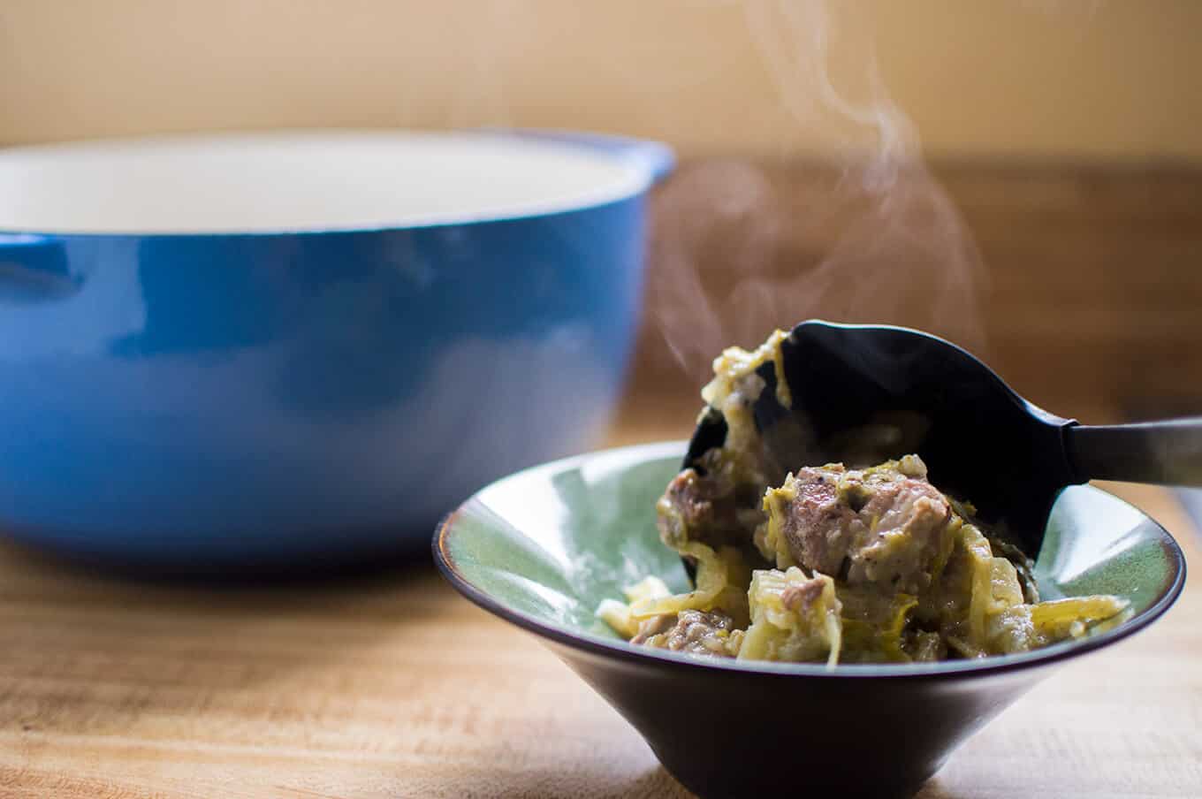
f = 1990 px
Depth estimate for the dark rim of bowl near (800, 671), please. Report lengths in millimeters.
409 millimeters
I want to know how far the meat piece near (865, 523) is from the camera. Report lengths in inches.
18.1 inches
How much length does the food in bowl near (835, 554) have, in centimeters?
11.3 centimeters
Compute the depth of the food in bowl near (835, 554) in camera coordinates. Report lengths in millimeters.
459 millimeters
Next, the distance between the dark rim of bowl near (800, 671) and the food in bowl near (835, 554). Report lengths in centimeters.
5.5 centimeters
